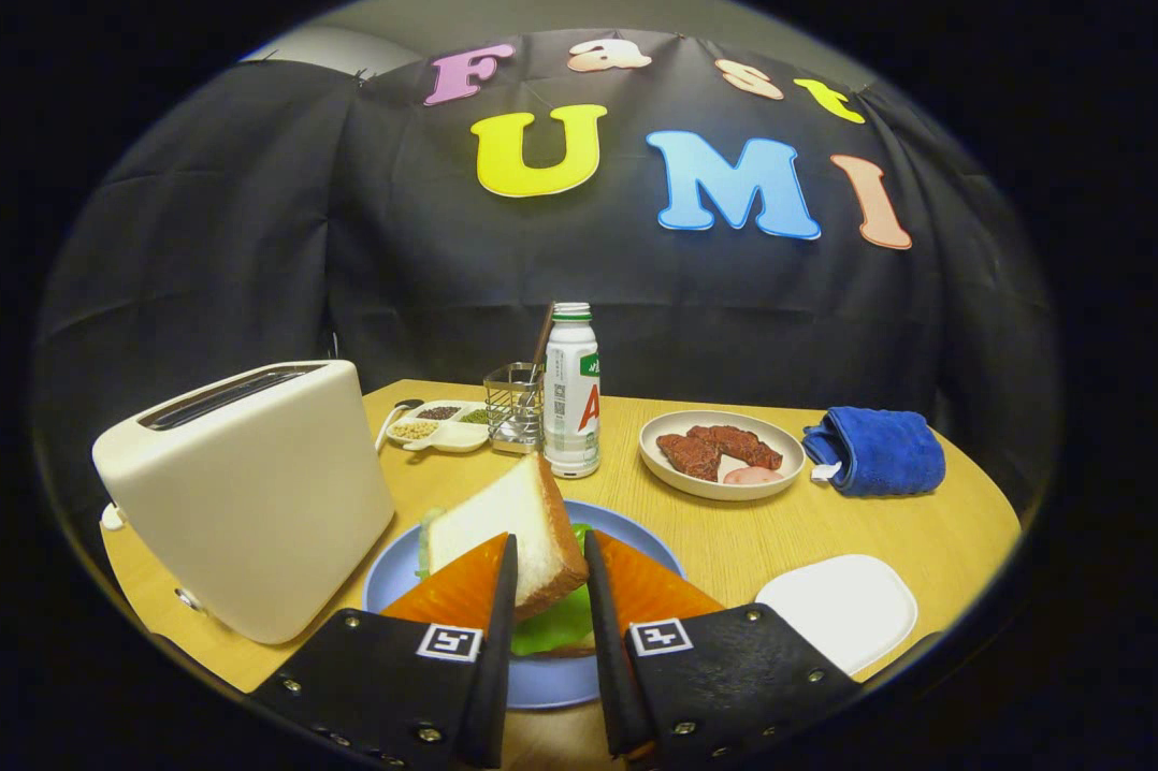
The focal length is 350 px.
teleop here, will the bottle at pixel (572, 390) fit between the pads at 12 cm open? yes
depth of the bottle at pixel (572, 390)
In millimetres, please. approximately 341 mm
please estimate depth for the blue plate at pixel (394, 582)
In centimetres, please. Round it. approximately 20 cm
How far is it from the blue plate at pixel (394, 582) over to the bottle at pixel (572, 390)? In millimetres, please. approximately 250 mm
